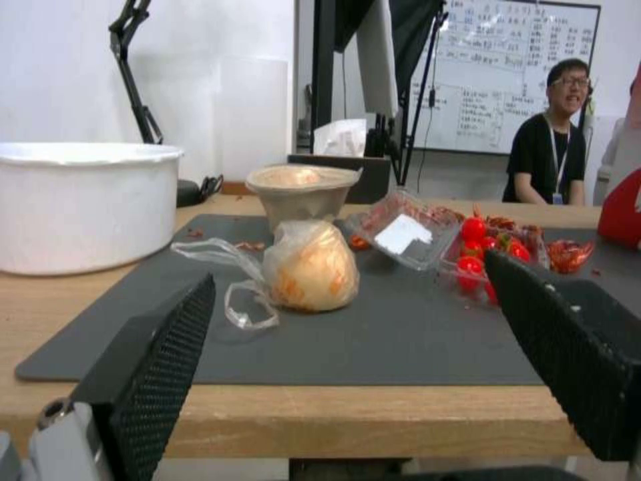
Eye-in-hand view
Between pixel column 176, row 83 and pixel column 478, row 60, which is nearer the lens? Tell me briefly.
Pixel column 176, row 83 is in front.

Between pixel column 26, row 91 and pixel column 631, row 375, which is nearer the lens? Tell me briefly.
Pixel column 631, row 375 is in front.

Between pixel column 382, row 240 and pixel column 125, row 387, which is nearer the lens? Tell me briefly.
Pixel column 125, row 387 is in front.

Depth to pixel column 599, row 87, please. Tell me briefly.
Somewhere near 2546mm.

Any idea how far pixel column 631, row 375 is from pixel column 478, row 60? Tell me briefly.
roughly 2854mm

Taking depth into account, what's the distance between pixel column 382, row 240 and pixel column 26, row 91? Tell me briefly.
My estimate is 866mm.

